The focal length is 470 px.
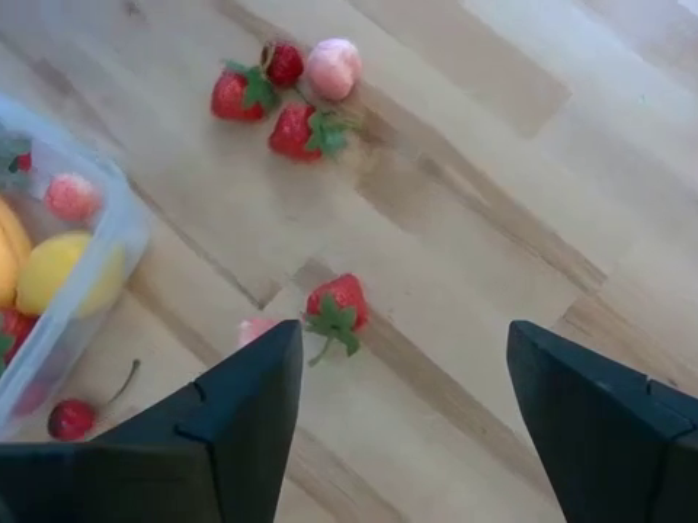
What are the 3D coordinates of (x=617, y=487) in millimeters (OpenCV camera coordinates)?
(40, 34, 68)

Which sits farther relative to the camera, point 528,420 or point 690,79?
point 690,79

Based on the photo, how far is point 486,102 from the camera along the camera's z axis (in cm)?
27.8

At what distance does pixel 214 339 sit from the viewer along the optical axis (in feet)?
0.893

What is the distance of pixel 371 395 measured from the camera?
0.851 feet

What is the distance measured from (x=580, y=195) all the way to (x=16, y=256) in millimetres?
314

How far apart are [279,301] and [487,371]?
0.122 meters

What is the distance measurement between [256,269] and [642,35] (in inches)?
10.66

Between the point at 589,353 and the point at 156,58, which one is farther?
the point at 156,58

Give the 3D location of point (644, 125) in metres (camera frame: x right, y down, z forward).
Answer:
(0.174, -0.080, 0.268)

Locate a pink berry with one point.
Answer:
[255,333]

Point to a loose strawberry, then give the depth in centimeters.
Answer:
[336,304], 23.6 centimeters

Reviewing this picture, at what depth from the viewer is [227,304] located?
0.275m

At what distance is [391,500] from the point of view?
250 millimetres

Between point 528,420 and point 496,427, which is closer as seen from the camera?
point 528,420

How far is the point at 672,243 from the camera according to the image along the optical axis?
0.256 m

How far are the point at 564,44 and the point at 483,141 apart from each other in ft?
0.264

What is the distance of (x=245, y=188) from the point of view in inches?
11.19

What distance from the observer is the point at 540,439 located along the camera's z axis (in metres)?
0.091
